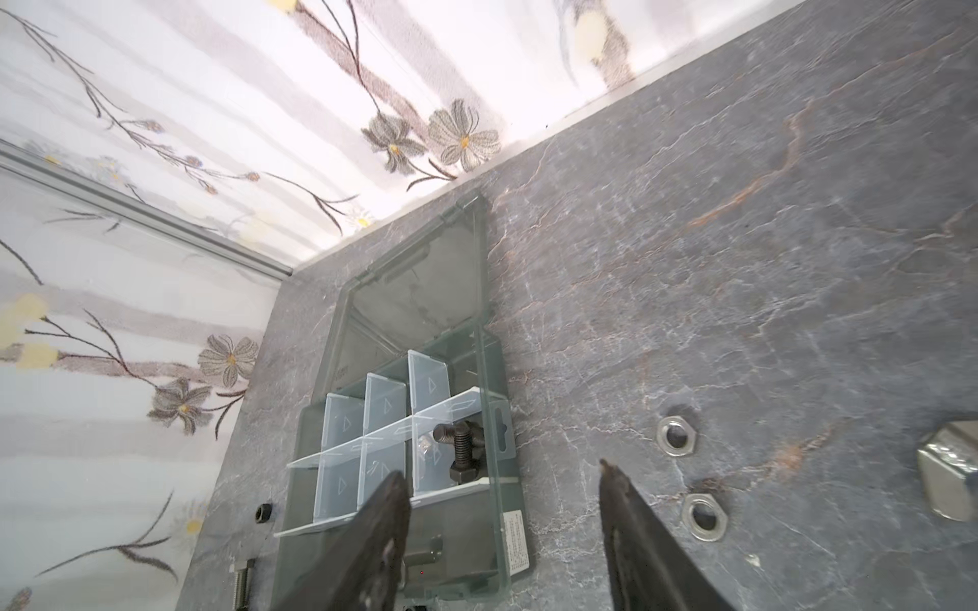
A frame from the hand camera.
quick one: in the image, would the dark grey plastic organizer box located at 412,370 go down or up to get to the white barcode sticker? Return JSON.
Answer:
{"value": "down"}
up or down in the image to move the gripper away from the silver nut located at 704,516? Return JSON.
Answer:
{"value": "up"}
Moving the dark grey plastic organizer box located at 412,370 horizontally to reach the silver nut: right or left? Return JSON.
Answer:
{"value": "right"}
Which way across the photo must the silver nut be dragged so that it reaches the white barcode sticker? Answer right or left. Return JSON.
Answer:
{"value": "left"}
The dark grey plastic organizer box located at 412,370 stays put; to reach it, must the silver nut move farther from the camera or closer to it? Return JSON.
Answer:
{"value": "farther"}
